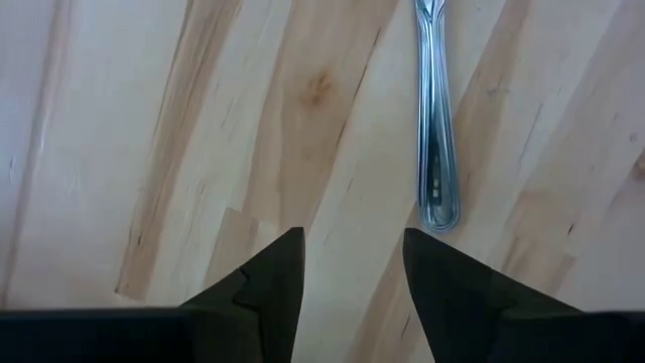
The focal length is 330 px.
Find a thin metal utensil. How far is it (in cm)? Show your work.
Position in the image: (437, 160)
Edges: (418, 117), (450, 115)
Span in the image = √((450 - 418)² + (117 - 115)²) = 32 px
Real span ≈ 1.5 cm
Distance from the camera = focal length × real span / span in the image = 330 × 1.5 / 32 = 15.5 cm
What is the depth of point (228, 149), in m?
0.158
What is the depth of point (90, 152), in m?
0.159
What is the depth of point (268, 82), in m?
0.150
